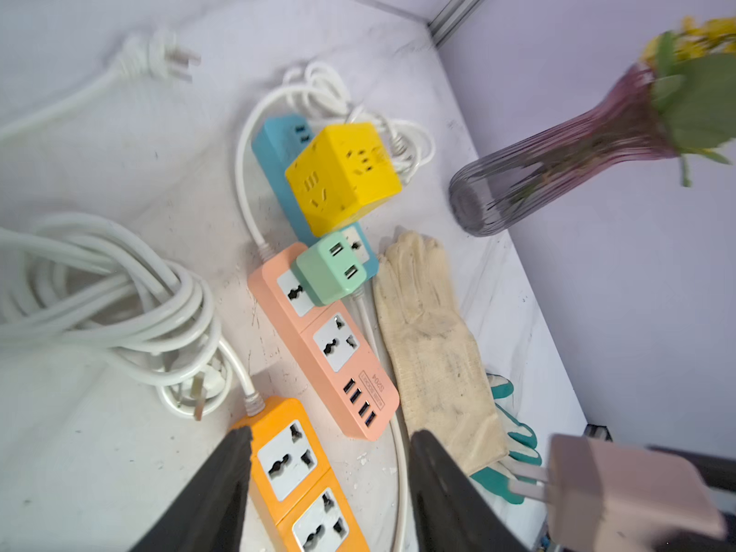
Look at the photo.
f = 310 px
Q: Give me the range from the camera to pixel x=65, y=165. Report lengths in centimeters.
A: approx. 18.2 cm
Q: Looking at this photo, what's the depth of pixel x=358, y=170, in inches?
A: approx. 8.8 in
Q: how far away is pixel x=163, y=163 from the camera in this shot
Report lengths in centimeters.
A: approx. 22.2 cm
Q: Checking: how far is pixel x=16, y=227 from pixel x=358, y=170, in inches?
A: approx. 8.4 in
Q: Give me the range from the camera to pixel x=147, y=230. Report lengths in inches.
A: approx. 8.1 in
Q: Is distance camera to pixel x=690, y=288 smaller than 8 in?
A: no
